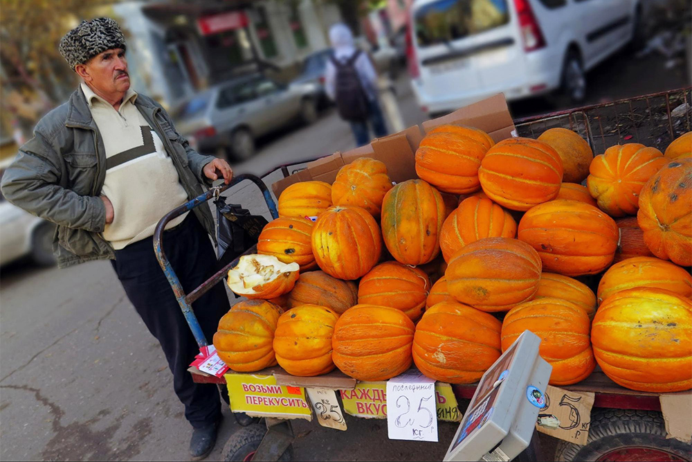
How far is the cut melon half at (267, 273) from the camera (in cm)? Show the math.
Opposite edges: (227, 272), (298, 277)
Physical size ≈ 36.1 cm
Size in pixels = √((298 - 227)² + (277 - 272)²) = 71 px
Focal length ≈ 520 px
Depth = focal length × physical size / size in pixels = 520 × 36.1 / 71 = 264.4 cm
